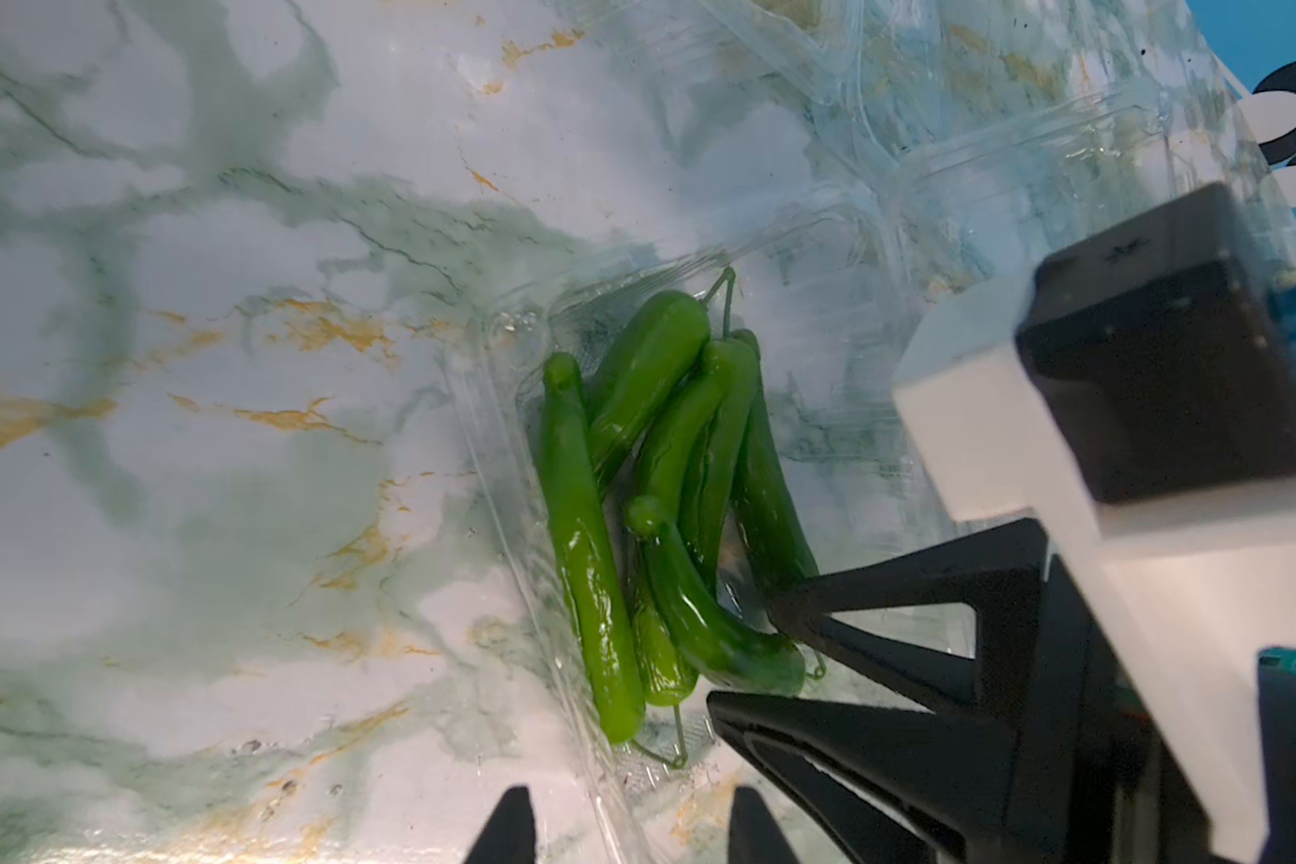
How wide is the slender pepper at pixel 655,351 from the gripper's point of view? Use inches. 0.8 in
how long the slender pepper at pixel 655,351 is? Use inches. 2.0 in
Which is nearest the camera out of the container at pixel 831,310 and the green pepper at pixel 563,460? the green pepper
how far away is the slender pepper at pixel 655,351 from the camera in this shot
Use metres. 0.191 m
